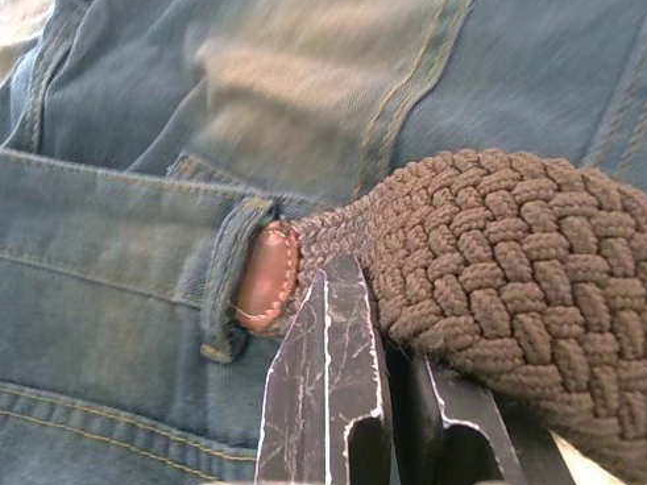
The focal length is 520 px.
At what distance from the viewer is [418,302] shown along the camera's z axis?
70 millimetres

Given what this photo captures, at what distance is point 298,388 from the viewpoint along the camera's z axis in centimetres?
6.5

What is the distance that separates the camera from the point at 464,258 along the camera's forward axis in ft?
0.223

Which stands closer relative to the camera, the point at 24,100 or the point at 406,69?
the point at 406,69

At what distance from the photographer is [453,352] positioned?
64 millimetres

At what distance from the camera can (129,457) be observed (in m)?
0.159

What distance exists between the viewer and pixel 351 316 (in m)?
0.072

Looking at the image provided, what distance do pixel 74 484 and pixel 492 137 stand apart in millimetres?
160

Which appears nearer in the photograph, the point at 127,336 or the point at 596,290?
the point at 596,290

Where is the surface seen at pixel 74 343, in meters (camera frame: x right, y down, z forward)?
(-0.086, 0.035, 0.183)

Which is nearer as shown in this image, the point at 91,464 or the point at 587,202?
the point at 587,202

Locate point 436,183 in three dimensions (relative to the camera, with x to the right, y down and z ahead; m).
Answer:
(0.017, -0.009, 0.078)

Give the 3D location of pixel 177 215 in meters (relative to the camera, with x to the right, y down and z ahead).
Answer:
(-0.050, -0.009, 0.179)

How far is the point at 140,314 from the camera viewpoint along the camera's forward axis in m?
0.176

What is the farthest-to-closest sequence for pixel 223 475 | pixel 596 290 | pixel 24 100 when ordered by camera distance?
pixel 24 100, pixel 223 475, pixel 596 290

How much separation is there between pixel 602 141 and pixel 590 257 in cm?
8.3

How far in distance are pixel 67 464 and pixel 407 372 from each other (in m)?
0.142

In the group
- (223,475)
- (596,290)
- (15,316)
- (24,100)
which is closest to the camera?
(596,290)

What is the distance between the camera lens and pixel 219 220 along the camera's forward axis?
0.560 feet

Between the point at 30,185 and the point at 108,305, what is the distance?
6.2 centimetres

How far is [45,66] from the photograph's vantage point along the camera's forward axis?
24.4cm

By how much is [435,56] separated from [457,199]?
107mm
